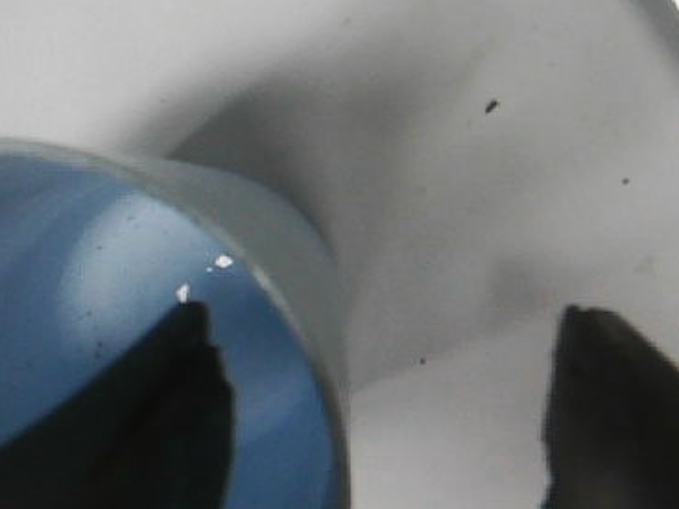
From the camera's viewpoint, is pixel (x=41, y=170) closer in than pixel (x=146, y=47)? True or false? true
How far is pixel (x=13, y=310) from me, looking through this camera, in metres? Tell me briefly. The scene depth at pixel (x=13, y=310) is 0.157m.
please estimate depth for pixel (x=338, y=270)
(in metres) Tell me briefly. Pixel (x=338, y=270) appears at a camera distance of 0.172m.
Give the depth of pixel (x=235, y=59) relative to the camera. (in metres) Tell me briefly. Pixel (x=235, y=59) sits 0.168m from the camera.
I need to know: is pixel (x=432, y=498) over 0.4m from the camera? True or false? false
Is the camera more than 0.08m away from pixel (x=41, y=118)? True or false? true
